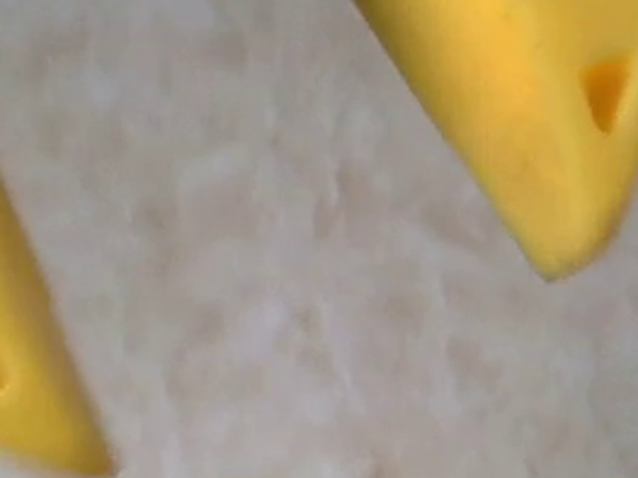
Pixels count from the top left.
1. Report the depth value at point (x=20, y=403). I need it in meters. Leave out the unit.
0.073
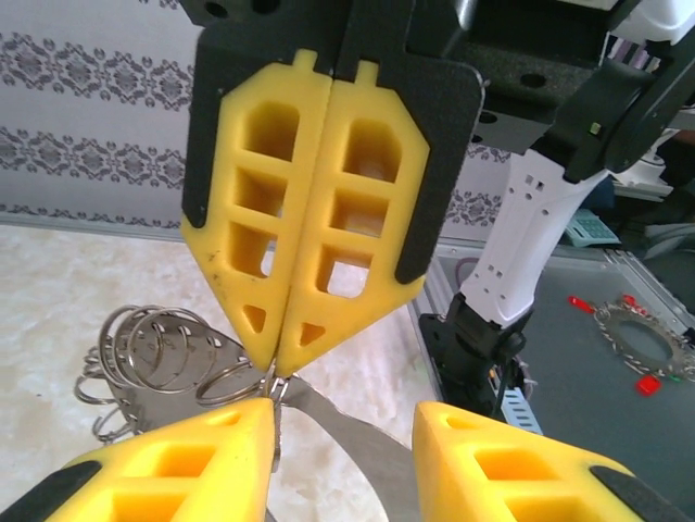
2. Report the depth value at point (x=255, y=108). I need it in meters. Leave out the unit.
0.079
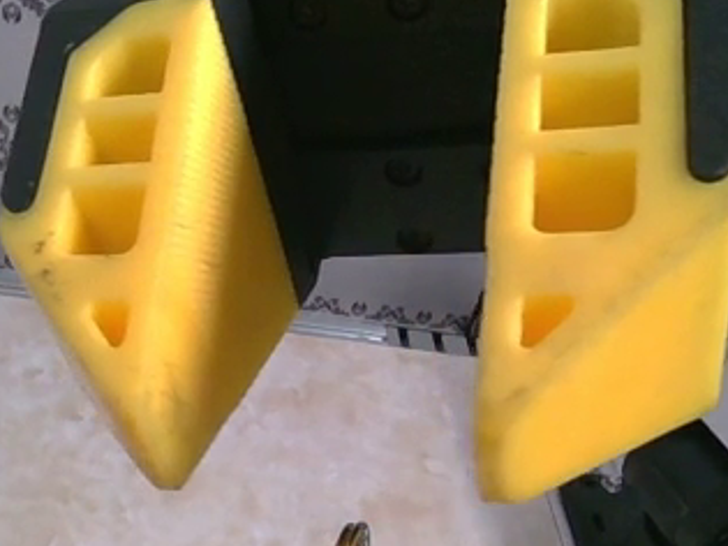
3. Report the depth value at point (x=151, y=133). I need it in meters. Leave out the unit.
0.118
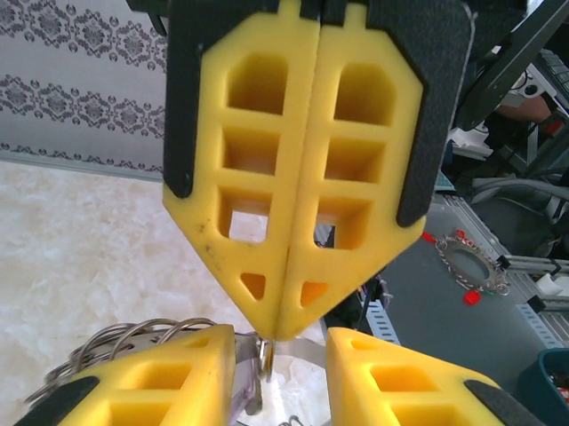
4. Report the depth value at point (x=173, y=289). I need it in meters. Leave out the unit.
0.492
